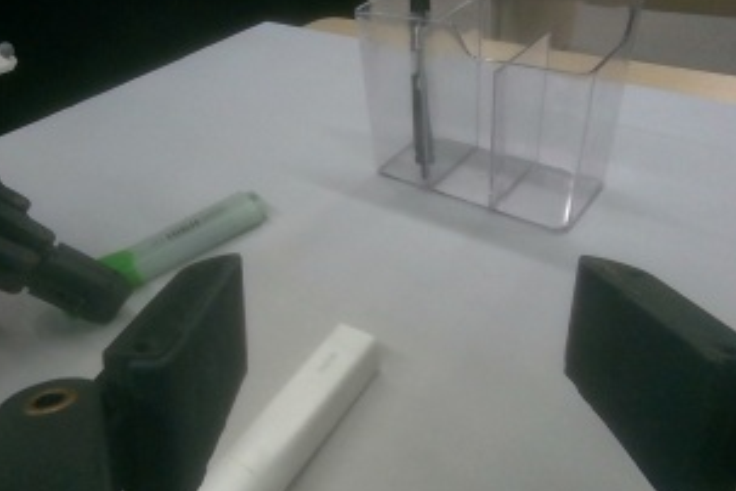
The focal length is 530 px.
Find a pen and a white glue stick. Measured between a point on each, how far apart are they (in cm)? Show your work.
Pen: pixel (419, 52), depth ≈ 26.3 cm
White glue stick: pixel (246, 482), depth ≈ 16.6 cm
Offset in the image plane ≈ 18.5 cm
Depth offset = 26.3 − 16.6 = 9.7 cm
Distance = √(offset in the image plane² + depth offset²) = √(18.5² + 9.7²) = 20.9 cm
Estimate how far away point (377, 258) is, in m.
0.276
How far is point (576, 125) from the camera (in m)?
0.234
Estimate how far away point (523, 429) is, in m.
0.194
